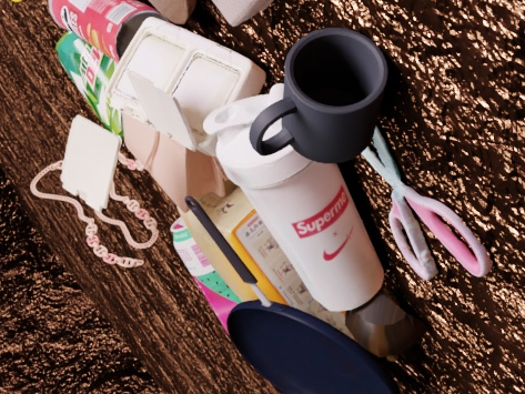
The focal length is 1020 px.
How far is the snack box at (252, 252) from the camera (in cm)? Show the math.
Edges: (231, 190), (352, 336)
Real size across the view ~ 20.6 cm
Apparent size = sqrt((352 - 231)**2 + (336 - 190)**2) = 190 px
Depth = focal length * real size / apparent size = 1020 * 20.6 / 190 = 110.6 cm
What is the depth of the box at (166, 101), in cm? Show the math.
Edges: (74, 35), (217, 198)
Real size across the view ~ 19.8 cm
Apparent size = sqrt((217 - 74)**2 + (198 - 35)**2) = 217 px
Depth = focal length * real size / apparent size = 1020 * 19.8 / 217 = 93.1 cm
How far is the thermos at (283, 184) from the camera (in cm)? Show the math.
Edges: (234, 101), (370, 300)
Real size across the view ~ 21.4 cm
Apparent size = sqrt((370 - 234)**2 + (300 - 101)**2) = 241 px
Depth = focal length * real size / apparent size = 1020 * 21.4 / 241 = 90.6 cm
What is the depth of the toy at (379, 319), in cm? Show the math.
Edges: (361, 306), (407, 351)
Real size across the view ~ 6.0 cm
Apparent size = sqrt((407 - 361)**2 + (351 - 306)**2) = 64 px
Depth = focal length * real size / apparent size = 1020 * 6.0 / 64 = 95.6 cm
